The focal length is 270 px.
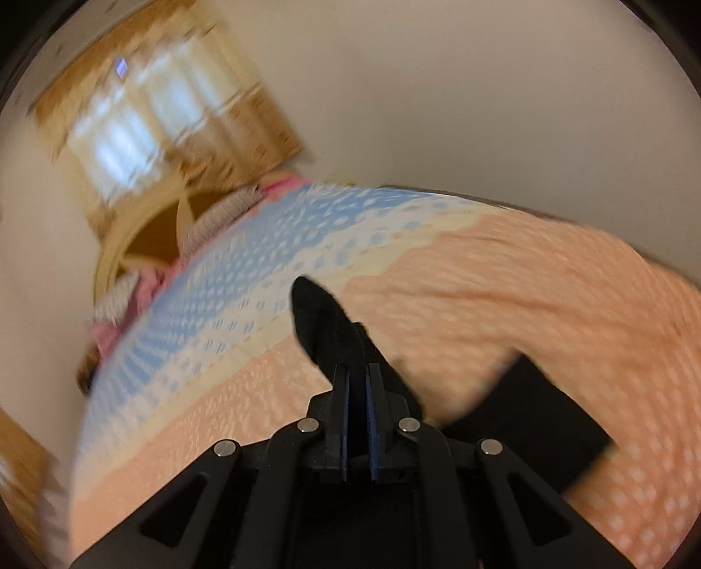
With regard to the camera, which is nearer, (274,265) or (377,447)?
(377,447)

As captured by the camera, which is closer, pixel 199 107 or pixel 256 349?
pixel 256 349

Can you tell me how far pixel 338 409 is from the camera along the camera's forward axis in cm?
8.4

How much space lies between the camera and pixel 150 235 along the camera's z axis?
1331 mm

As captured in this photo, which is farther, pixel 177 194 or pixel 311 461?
pixel 177 194

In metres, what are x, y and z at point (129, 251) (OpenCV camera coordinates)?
(-1.448, -0.317, 1.288)

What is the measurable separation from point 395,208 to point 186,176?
146.3 centimetres

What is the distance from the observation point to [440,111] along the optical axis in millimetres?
1002

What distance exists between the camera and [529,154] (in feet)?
2.714

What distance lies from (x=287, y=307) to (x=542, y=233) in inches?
15.56

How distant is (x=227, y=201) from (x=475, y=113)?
4.385ft

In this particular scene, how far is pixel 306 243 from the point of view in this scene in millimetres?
583

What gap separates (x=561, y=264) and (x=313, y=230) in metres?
0.526

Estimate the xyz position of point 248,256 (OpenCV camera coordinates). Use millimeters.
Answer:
(-299, -127, 731)

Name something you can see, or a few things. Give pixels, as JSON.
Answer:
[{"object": "pants", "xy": [539, 420]}]

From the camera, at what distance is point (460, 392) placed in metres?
0.195

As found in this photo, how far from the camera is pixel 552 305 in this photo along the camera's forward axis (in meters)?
0.202

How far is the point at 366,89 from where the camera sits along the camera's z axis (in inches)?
46.95
